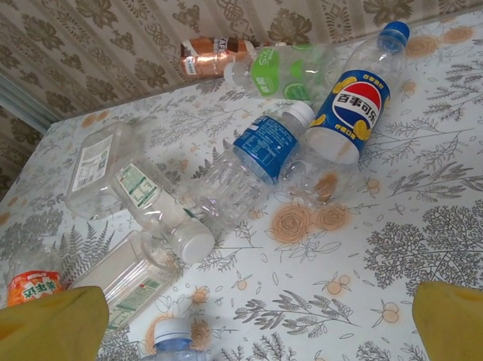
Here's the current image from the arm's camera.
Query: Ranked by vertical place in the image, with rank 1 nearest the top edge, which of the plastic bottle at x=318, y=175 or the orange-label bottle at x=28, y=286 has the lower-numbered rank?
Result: the plastic bottle
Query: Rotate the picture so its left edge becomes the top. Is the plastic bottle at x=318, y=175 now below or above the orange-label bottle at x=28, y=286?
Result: below
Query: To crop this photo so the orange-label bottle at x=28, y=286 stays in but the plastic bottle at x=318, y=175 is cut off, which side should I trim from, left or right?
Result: right
